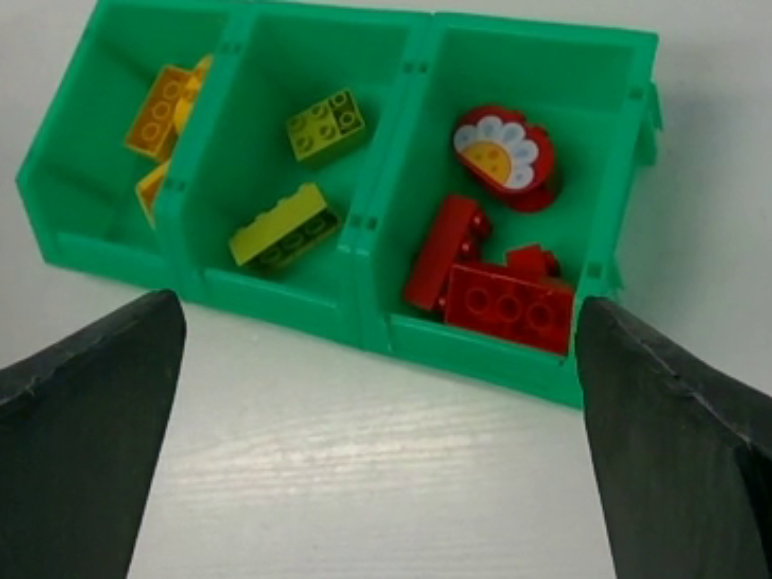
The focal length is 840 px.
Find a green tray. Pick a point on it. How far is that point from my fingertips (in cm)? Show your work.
Where the fingertips would meet: pixel (376, 316), depth ≈ 14.9 cm
Green tray: pixel (414, 68), depth ≈ 43.6 cm
Forward = object depth - fingertip depth = 43.6 - 14.9 = 28.7 cm
Right of the fingertips ≈ 1.0 cm
Down from the fingertips ≈ -9.3 cm
Distance = √(forward² + right² + down²) = √(28.7² + 1.0² + (-9.3)²) = 30.2 cm
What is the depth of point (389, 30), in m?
0.454
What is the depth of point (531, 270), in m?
0.420
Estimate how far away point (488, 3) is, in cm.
53.3
